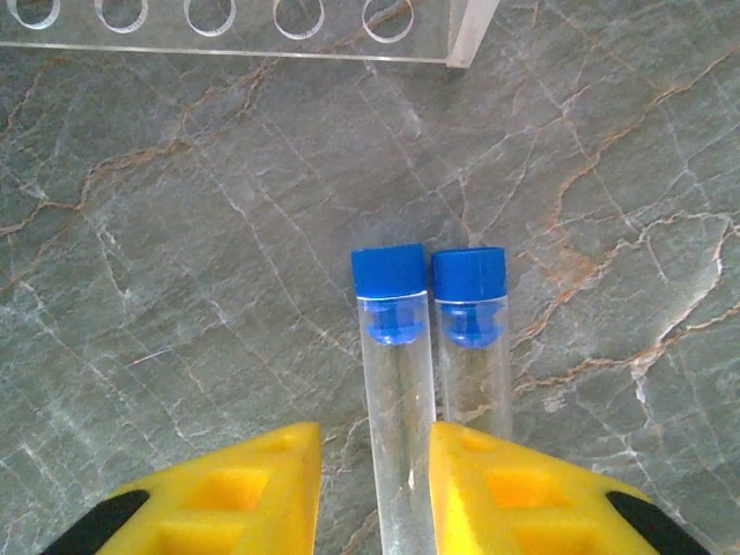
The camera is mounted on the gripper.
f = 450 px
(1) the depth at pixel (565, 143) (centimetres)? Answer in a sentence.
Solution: The depth is 10.0 centimetres.
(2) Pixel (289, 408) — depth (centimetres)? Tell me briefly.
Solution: Depth: 10.9 centimetres.
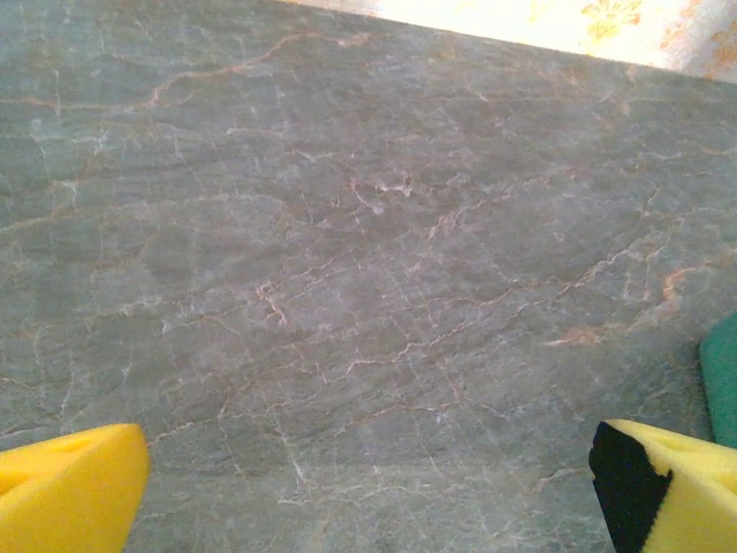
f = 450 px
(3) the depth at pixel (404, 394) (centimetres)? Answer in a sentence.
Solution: The depth is 19.1 centimetres.
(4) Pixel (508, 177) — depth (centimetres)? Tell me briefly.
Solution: Depth: 29.4 centimetres.
